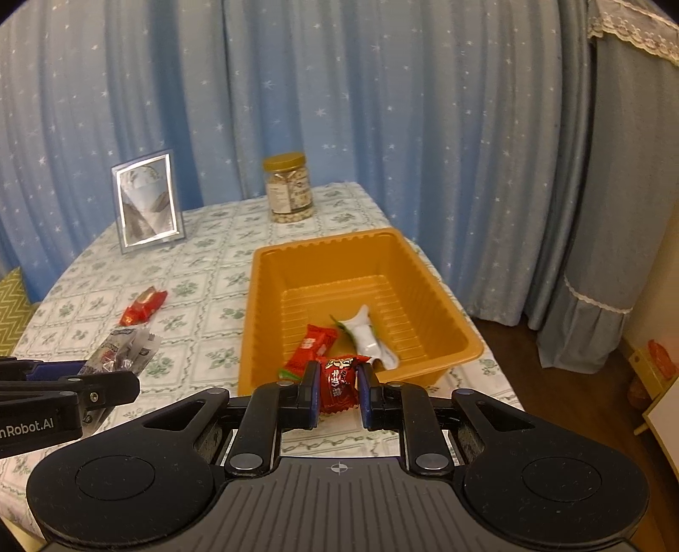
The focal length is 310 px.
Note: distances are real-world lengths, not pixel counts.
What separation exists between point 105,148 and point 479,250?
1429mm

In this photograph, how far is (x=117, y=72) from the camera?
0.588 meters

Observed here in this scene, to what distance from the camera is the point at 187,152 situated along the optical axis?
797mm

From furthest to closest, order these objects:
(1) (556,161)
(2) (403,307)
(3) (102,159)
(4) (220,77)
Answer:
(1) (556,161) > (3) (102,159) > (4) (220,77) > (2) (403,307)

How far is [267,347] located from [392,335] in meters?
0.148

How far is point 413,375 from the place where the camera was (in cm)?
24.8

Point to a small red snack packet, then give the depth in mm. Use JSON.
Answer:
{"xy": [338, 382], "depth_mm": 129}

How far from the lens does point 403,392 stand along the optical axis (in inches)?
3.60

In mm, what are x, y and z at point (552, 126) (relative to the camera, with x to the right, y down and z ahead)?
(764, -597, 826)

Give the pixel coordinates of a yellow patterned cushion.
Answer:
(11, 306)

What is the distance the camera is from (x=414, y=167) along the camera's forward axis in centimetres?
96.4

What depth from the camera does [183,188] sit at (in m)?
0.843

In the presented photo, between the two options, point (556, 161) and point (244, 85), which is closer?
point (244, 85)

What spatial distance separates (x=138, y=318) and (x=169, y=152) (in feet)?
1.311

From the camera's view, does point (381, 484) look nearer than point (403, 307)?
Yes

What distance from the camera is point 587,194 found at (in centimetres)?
84.3

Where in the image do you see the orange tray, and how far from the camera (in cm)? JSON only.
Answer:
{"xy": [463, 336], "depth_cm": 27.5}

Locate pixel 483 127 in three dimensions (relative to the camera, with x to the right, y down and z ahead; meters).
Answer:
(0.490, -0.563, 0.887)

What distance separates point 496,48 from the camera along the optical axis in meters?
0.709

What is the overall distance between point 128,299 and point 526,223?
130.6 cm
